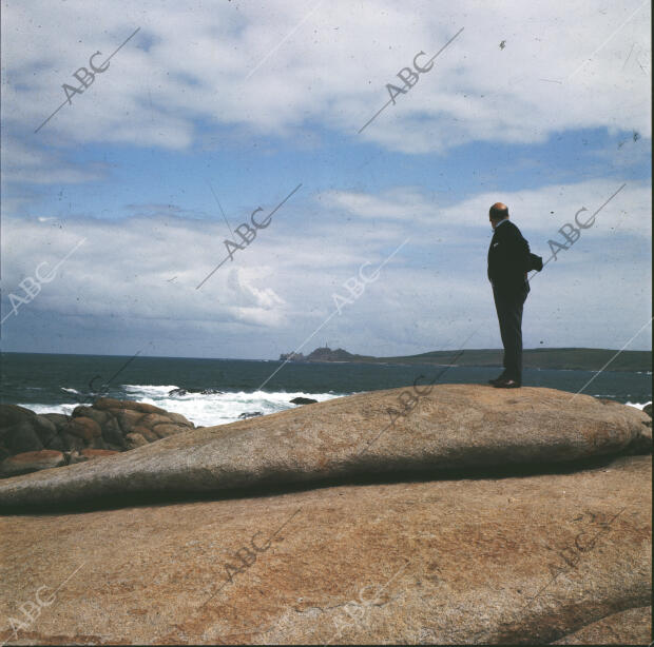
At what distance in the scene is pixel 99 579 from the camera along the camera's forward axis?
5754mm

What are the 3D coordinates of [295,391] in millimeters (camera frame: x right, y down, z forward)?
(-3341, 7304, 62594)

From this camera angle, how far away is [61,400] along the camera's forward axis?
4484 cm

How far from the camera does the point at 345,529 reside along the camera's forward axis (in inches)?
238

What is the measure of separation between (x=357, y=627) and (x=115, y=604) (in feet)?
7.34

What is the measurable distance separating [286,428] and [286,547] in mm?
2409

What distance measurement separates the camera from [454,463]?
7.74m

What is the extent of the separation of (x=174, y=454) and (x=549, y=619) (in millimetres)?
5193

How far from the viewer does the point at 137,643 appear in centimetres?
484

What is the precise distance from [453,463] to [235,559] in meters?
3.30

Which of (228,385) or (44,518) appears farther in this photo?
(228,385)

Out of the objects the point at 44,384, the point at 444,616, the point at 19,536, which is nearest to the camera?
the point at 444,616

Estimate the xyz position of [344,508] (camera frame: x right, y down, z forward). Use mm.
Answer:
(198, 2105, 6629)

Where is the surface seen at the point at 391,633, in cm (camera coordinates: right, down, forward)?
(53, 255, 479)

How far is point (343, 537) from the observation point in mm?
5895

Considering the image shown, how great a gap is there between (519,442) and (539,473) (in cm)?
57

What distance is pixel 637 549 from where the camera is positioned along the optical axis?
547cm

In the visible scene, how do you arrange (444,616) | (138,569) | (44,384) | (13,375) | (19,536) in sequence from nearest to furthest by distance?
(444,616) < (138,569) < (19,536) < (44,384) < (13,375)

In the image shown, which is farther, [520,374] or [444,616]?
[520,374]

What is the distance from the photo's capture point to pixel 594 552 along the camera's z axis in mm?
5445

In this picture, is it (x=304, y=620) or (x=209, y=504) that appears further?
(x=209, y=504)

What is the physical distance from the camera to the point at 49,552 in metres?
6.63

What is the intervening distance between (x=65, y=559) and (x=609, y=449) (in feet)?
23.2
